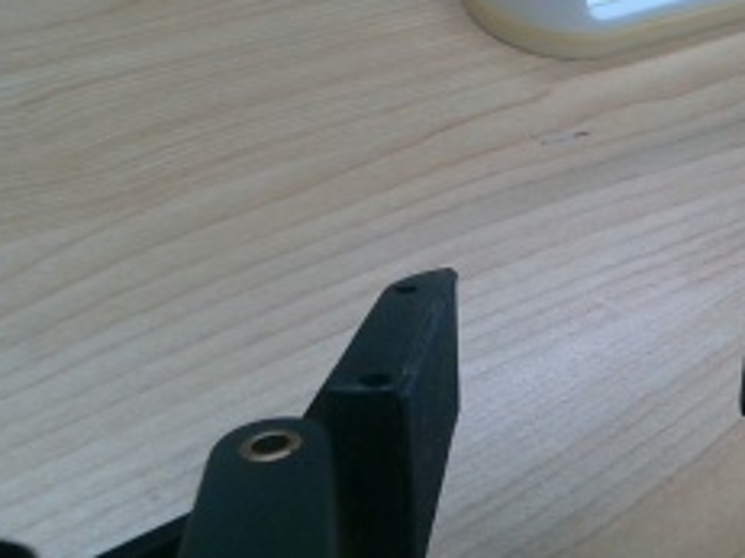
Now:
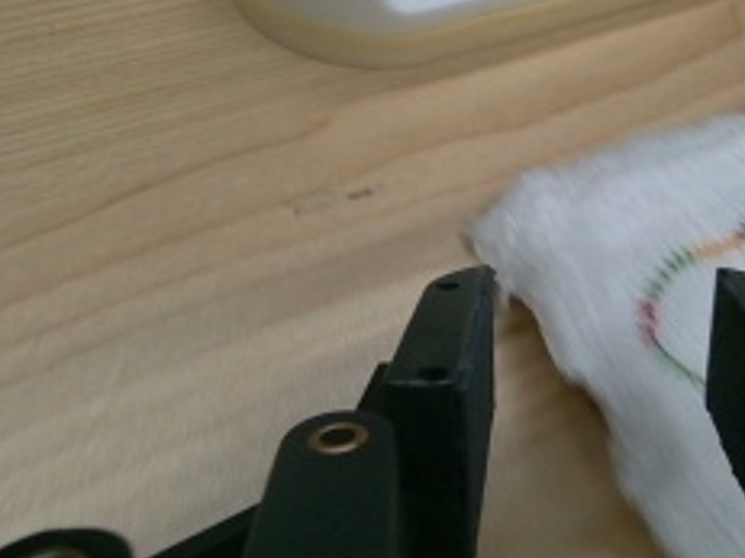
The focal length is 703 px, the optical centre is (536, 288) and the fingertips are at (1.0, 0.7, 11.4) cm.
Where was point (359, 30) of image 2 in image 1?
[568, 31]
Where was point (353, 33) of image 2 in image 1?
[563, 33]
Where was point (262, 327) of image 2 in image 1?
[539, 205]
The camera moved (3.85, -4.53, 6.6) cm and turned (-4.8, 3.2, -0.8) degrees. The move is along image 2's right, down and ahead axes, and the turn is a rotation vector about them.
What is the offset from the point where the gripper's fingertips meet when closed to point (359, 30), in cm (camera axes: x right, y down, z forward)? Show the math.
In image 1: (568, 31)
Lens distortion: small
Corrected for the turn = (568, 31) rotated by (4.8, -3.2, 0.8) degrees = (533, -37)
Parallax in x = 533 - 359 = 174 px
Pixels from centre = 533 - 536 = -3 px
Depth = (focal length × move right - pixels from centre × move ahead) / parallax = (703 × 3.85 - (-3) × 6.6) / 174 = (2706.55 - (-19.8)) / 174 = 2726.35 / 174 = 15.7 cm
Right of the camera = (x - centre x) × depth / focal length = (359 - 536) × 15.7 / 703 = -4.0 cm
Down from the camera = (y - centre y) × depth / focal length = (30 - 288) × 15.7 / 703 = -5.8 cm
Offset = (right, down, depth) - fingertips = (-4.0, -5.8, 15.7) - (1.0, 0.7, 11.4) = (-5.0, -6.5, 4.3) cm
Is that point where the fingertips would close? no
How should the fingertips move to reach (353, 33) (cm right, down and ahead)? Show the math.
In image 1: (563, 33)
Lens distortion: small
Corrected for the turn = (563, 33) rotated by (4.8, -3.2, 0.8) degrees = (528, -36)
Parallax in x = 528 - 353 = 175 px
Pixels from centre = 528 - 536 = -8 px
Depth = (focal length × move right - pixels from centre × move ahead) / parallax = (703 × 3.85 - (-8) × 6.6) / 175 = (2706.55 - (-52.8)) / 175 = 2759.35 / 175 = 15.8 cm
Right of the camera = (x - centre x) × depth / focal length = (353 - 536) × 15.8 / 703 = -4.1 cm
Down from the camera = (y - centre y) × depth / focal length = (33 - 288) × 15.8 / 703 = -5.7 cm
Offset = (right, down, depth) - fingertips = (-4.1, -5.7, 15.8) - (1.0, 0.7, 11.4) = (-5.1, -6.4, 4.4) cm
Is that point where the fingertips would close? no
